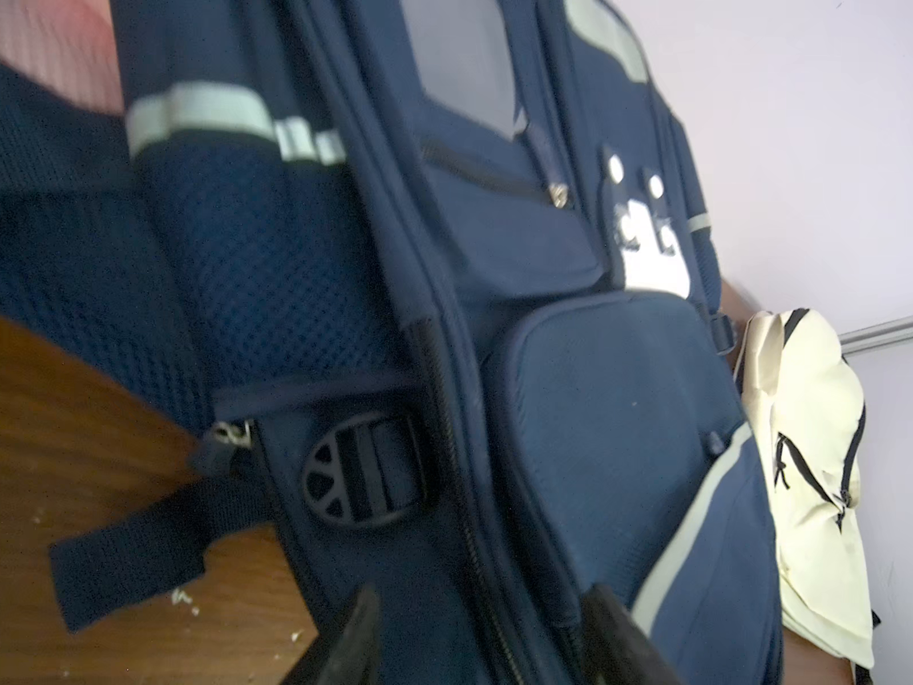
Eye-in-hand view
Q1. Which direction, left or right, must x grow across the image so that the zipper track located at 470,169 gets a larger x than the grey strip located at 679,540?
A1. left

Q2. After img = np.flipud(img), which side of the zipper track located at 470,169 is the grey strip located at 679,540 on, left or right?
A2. right

